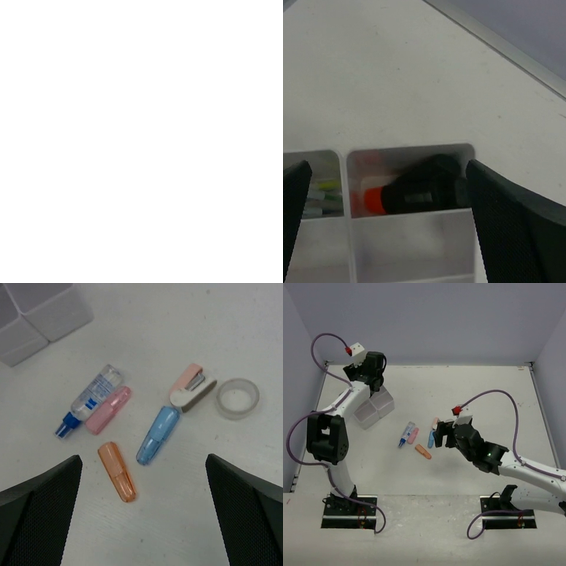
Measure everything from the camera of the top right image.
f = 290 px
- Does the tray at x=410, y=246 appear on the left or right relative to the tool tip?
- Right
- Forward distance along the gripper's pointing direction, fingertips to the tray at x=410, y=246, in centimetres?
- ~3.5 cm
